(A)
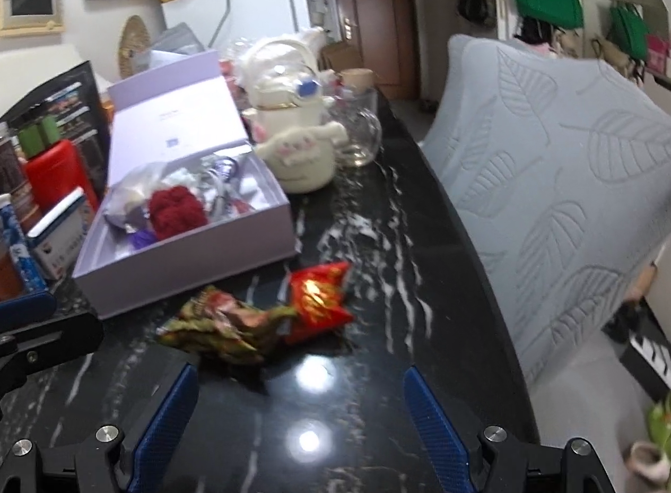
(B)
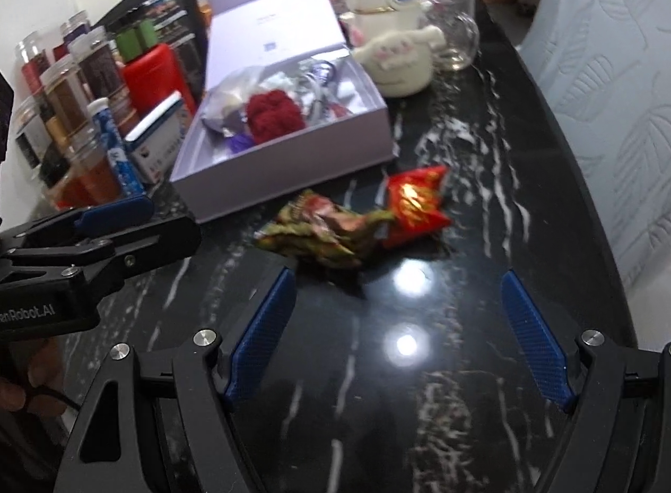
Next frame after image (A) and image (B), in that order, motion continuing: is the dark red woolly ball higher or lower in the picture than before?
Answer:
higher
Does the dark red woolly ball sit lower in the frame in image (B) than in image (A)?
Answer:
no
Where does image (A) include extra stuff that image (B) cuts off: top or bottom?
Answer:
top
